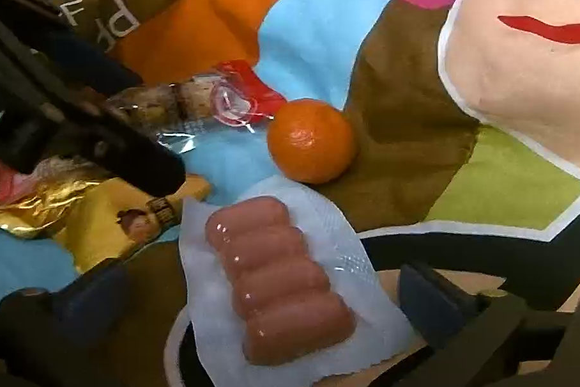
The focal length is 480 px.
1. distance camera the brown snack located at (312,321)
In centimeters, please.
12.7
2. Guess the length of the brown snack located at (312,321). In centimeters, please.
3.1
